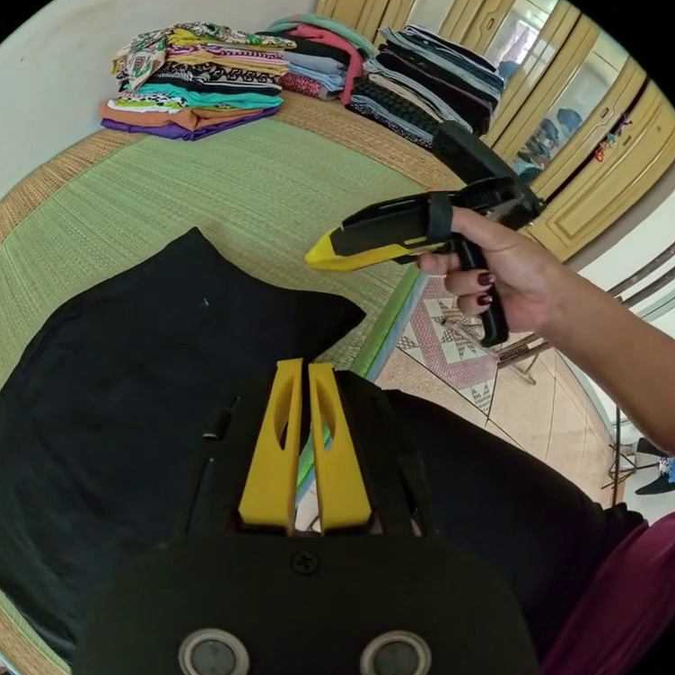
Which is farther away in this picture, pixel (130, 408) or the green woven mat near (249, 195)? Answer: the green woven mat near (249, 195)
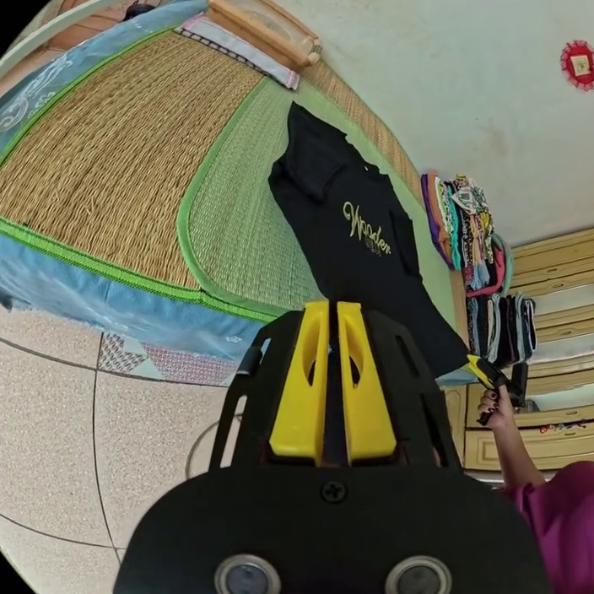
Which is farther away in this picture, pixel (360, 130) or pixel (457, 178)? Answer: pixel (457, 178)
